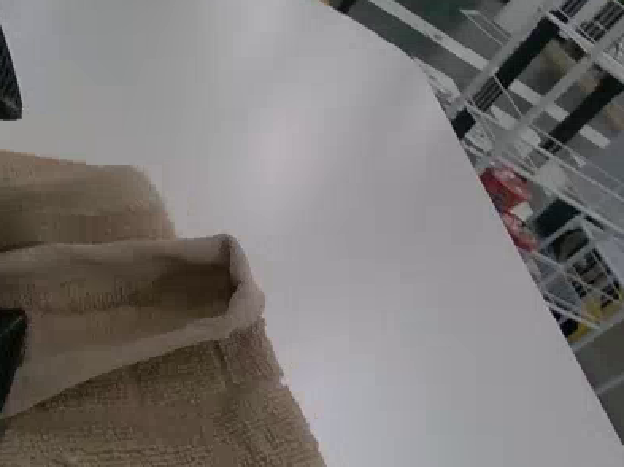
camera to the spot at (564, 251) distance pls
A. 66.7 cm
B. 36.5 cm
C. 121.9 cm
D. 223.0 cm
D.
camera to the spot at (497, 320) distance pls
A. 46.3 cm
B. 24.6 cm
A.
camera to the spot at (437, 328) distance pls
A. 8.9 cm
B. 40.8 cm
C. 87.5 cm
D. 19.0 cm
B.
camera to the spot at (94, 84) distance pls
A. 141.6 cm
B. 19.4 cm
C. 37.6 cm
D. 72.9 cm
C.
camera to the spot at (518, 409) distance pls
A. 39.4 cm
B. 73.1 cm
A.
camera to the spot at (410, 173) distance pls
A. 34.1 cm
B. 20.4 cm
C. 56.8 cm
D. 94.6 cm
C.
